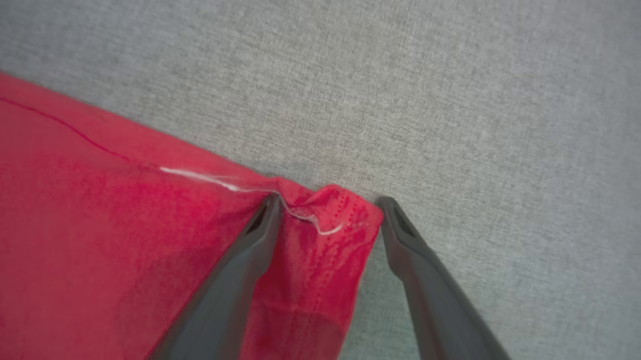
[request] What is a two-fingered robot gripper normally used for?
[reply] It is normally used for grasping and moving objects.
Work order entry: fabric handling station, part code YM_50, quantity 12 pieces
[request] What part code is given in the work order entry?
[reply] The part code given is YM_50.
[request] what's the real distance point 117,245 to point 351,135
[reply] 9.6 centimetres
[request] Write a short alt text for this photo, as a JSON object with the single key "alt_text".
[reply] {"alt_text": "Two dark gripper fingers at the edge of a piece of red fabric on a grey textured surface"}
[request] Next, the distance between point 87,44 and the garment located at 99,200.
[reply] 5.9 centimetres
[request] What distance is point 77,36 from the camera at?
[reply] 8.7 centimetres
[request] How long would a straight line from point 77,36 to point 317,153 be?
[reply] 10.0 centimetres
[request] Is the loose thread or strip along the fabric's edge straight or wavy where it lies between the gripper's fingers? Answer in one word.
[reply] Wavy
